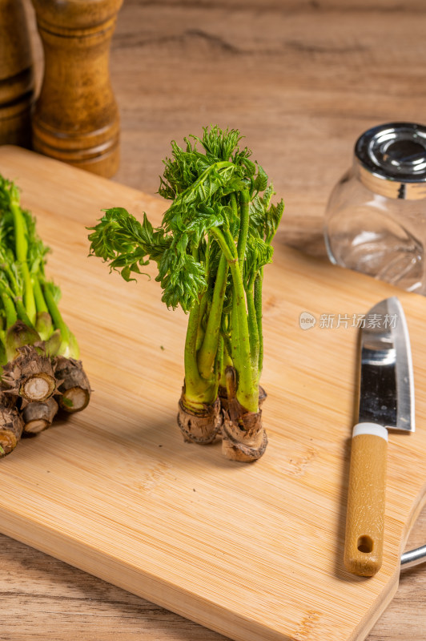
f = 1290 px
Query: how wide would u say the wooden knife handle is
Roughly is fine.
Result: 21 mm
Query: Tell me how long the thick green stem seen at (243, 328) is, end to end. Roughly is fine.
Result: 102 mm
Query: Is the knife small enough across to fit a 23 mm opening?
Result: No
Query: From the image, estimate how long the bundle of shoots seen at (209, 280) really is. Roughly is fine.
Result: 177 mm
Query: The bundle of shoots seen at (209, 280) — how wide is it in reality? Roughly is fine.
Result: 92 mm
